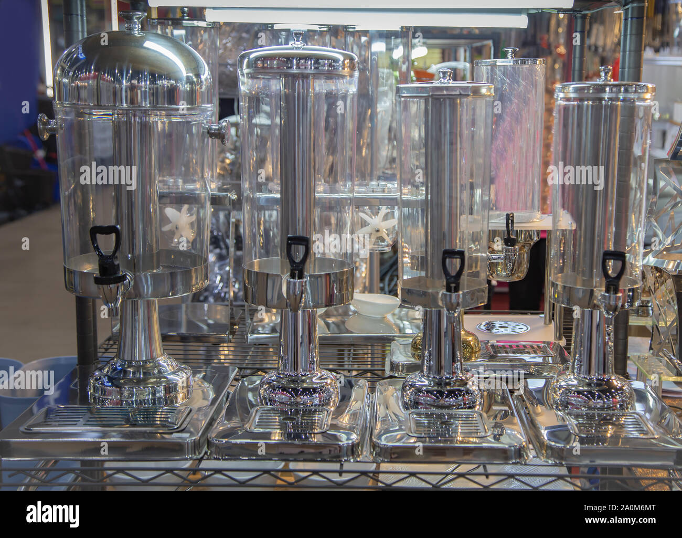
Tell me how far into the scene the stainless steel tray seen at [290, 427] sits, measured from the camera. Maybe 1.468 m.
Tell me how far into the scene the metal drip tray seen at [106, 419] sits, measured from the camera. Maybe 1.504 m.
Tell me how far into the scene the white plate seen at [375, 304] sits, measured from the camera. Maybe 1.877 m.
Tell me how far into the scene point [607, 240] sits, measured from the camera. Maybe 1.512 m.
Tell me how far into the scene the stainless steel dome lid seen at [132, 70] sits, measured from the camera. Maybe 1.484 m.
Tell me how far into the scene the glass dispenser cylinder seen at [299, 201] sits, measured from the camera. Maybe 1.495 m.
